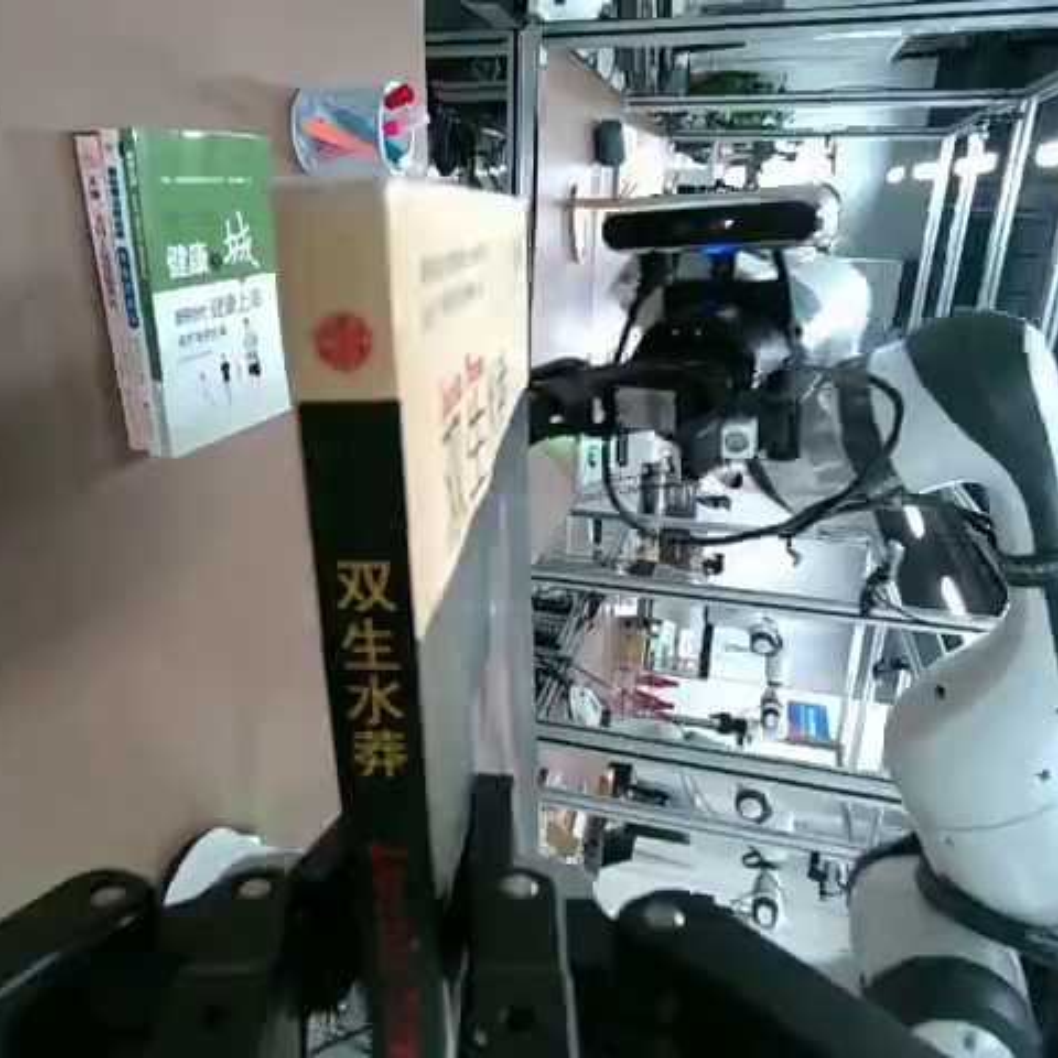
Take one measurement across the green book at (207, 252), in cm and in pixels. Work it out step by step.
Real span ≈ 24.0 cm
Endpoints: (193, 131), (229, 436)
Apparent span = √((229 - 193)² + (436 - 131)²) = 307 px
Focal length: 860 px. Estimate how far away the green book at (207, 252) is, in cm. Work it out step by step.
Depth = focal length × real span / apparent span = 860 × 24.0 / 307 = 67.2 cm
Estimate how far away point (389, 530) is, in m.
0.09
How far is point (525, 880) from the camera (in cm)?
11.1
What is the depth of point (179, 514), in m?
0.76
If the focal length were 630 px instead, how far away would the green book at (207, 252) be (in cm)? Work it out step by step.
Depth = focal length × real span / apparent span = 630 × 24.0 / 307 = 49.3 cm
